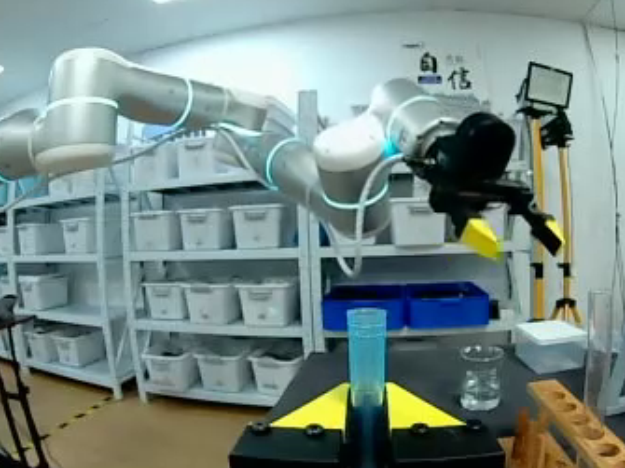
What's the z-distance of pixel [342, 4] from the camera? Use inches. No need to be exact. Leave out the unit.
97

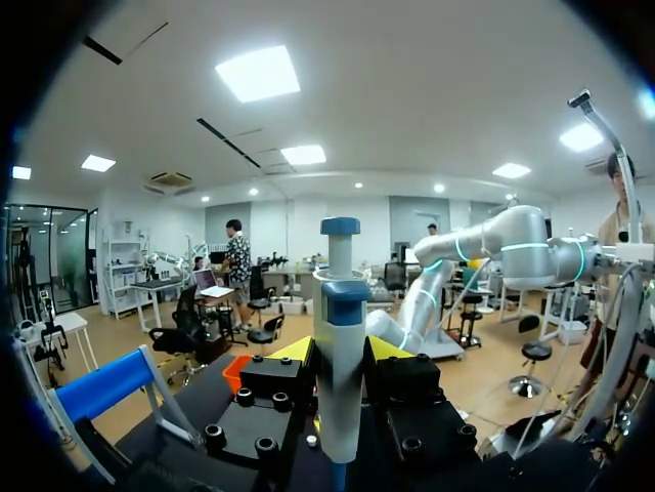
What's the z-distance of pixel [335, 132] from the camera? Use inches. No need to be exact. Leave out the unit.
95

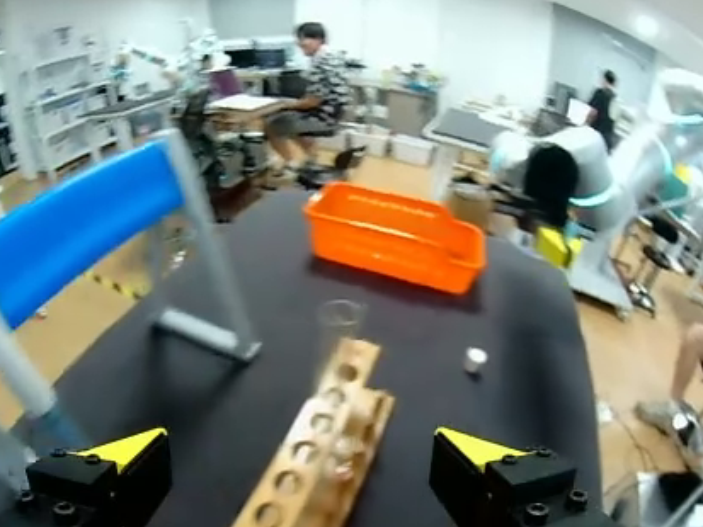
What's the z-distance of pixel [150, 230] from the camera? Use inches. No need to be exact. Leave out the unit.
14

